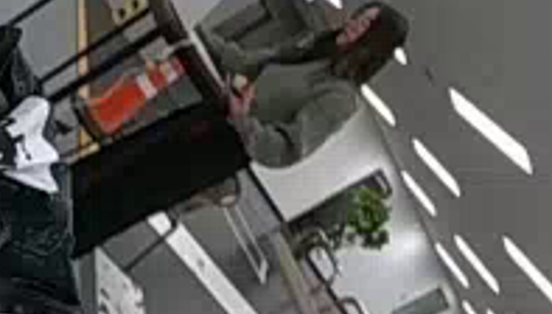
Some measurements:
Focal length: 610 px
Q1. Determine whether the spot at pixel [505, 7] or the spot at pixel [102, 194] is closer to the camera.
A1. The spot at pixel [102, 194].

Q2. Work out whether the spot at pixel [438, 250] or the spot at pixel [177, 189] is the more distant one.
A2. The spot at pixel [438, 250].

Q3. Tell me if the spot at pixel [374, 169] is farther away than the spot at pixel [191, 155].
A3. Yes.

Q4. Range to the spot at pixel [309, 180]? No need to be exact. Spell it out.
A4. Seven hundred ninety-two centimetres.

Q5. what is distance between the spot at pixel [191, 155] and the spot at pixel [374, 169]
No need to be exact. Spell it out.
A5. Six hundred sixteen centimetres.

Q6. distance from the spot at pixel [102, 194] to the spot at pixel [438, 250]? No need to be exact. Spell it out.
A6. Six hundred thirty-six centimetres.

